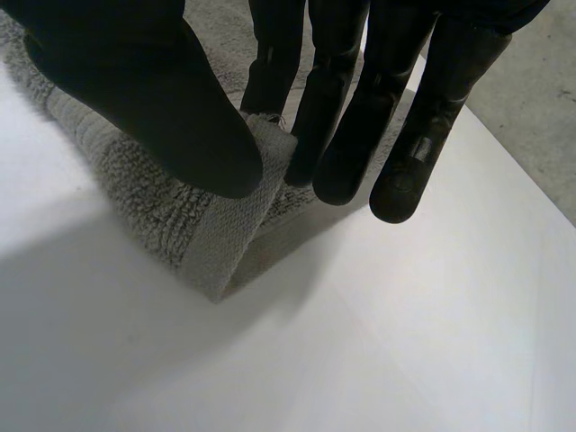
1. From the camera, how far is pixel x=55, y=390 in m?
0.102 m.
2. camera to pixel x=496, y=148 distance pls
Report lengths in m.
0.560 m.
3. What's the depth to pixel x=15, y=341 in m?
0.104 m.
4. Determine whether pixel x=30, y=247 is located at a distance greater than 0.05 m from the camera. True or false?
True.
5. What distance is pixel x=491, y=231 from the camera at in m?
0.354 m.
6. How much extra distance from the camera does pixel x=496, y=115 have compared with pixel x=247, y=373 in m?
0.448 m.
